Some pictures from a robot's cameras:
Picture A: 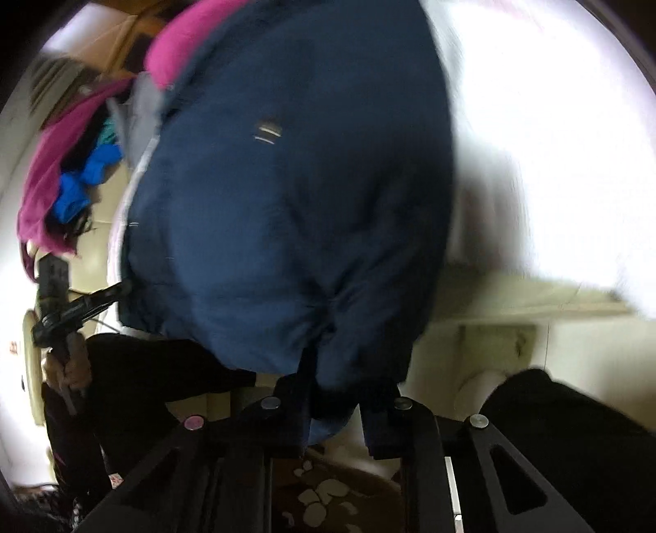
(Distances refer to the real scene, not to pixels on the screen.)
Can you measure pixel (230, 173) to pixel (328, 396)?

The real-world distance between pixel (230, 173) and pixel (328, 396) is approximately 11.7 centimeters.

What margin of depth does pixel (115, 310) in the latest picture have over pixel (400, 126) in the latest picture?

Measured from the camera, pixel (115, 310) in the latest picture sits behind pixel (400, 126) in the latest picture by 15.9 centimeters.

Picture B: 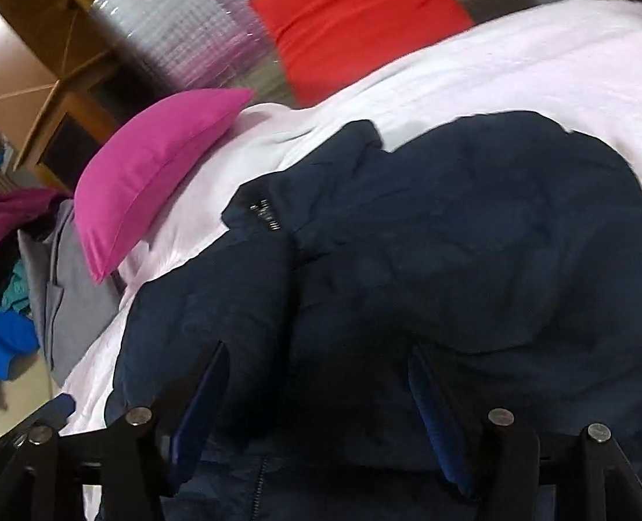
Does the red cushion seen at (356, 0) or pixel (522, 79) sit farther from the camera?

Measured from the camera, the farther of the red cushion seen at (356, 0) and pixel (522, 79) is the red cushion seen at (356, 0).

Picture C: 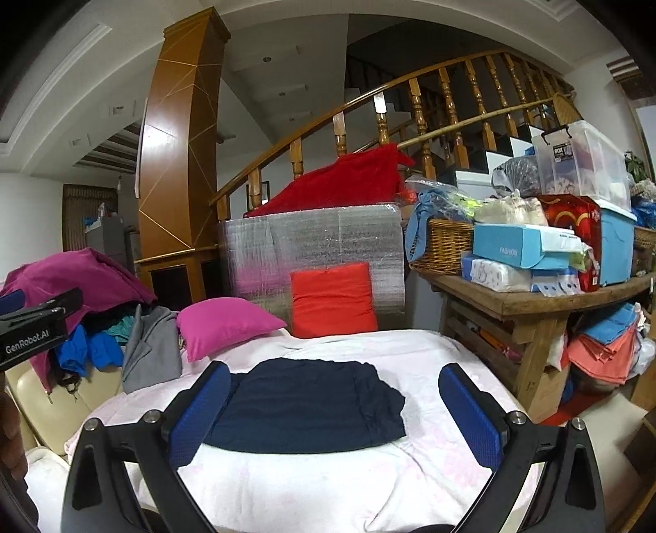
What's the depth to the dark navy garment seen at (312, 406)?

The camera is separated from the dark navy garment seen at (312, 406) by 52.9 centimeters.

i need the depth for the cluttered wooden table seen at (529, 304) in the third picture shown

The distance from the camera to the cluttered wooden table seen at (529, 304) in the third picture shown is 50.7 centimeters.

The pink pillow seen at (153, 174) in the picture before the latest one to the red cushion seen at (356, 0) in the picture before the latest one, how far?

Going straight from the pink pillow seen at (153, 174) in the picture before the latest one to the red cushion seen at (356, 0) in the picture before the latest one covers 50.6 centimeters.

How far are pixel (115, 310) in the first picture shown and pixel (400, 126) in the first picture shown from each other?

The straight-line distance between pixel (115, 310) in the first picture shown and pixel (400, 126) in the first picture shown is 35.5 centimeters.

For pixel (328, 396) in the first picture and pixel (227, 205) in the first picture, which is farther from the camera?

Of pixel (328, 396) in the first picture and pixel (227, 205) in the first picture, the one sitting further away is pixel (227, 205) in the first picture.

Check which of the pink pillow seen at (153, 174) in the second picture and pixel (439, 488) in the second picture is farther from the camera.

Comparing how far the pink pillow seen at (153, 174) in the second picture and pixel (439, 488) in the second picture are from the camera, the farther is the pink pillow seen at (153, 174) in the second picture.

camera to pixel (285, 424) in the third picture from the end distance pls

The range from the camera to pixel (285, 424) in the third picture from the end is 6.7 centimeters.

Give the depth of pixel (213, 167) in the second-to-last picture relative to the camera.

From the look of it, pixel (213, 167) in the second-to-last picture is 54.6 centimeters from the camera.

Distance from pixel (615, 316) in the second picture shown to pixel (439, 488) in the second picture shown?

Straight-line distance, pixel (439, 488) in the second picture shown to pixel (615, 316) in the second picture shown: 11.0 centimeters.

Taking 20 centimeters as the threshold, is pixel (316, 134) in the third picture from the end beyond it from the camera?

no

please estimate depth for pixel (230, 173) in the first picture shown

Pixel (230, 173) in the first picture shown appears at a camera distance of 11.4 centimeters.

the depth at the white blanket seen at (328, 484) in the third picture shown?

Seen from the camera, the white blanket seen at (328, 484) in the third picture shown lies at a depth of 35.7 centimeters.

